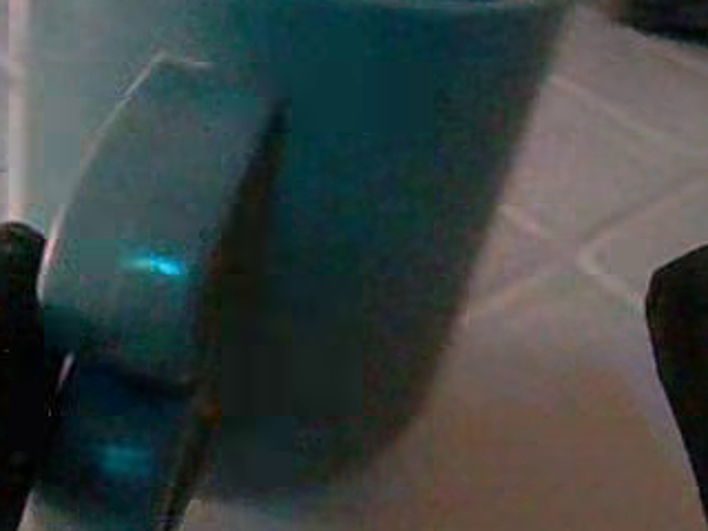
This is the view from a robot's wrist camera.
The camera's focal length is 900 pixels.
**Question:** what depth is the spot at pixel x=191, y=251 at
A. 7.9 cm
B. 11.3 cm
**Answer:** A

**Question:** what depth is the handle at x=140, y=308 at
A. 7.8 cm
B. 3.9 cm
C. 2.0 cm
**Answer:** A

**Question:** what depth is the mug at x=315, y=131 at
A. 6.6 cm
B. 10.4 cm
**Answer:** B

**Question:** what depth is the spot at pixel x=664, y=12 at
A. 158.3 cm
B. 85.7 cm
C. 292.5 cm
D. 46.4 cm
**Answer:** D

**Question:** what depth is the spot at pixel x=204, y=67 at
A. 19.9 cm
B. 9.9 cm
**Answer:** B

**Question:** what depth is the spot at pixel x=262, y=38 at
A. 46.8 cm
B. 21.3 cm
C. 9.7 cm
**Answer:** C

